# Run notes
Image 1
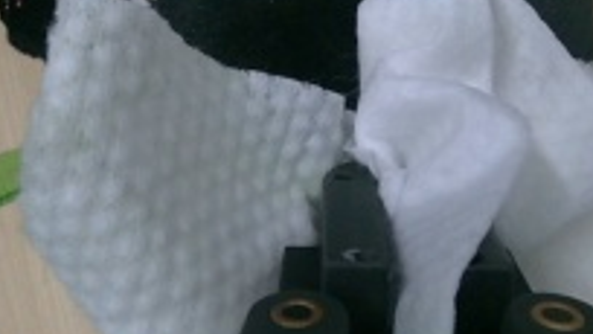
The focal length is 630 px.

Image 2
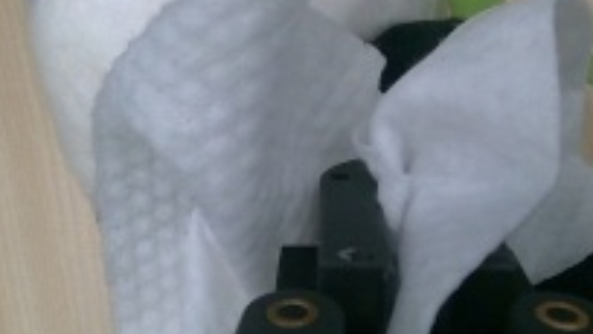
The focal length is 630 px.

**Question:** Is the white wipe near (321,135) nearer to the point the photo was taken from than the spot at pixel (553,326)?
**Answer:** No.

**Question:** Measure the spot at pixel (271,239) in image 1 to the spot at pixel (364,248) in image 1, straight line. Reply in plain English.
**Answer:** Best guess: 0.9 inches.

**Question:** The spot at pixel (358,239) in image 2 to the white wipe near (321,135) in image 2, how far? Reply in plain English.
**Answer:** Just about 1.2 inches.

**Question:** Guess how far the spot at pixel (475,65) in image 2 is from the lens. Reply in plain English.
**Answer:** Approximately 3.7 inches.

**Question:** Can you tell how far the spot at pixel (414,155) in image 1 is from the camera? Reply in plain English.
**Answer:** That's 3.6 inches.

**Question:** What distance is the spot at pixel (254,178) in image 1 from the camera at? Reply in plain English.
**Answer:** About 3.9 inches.

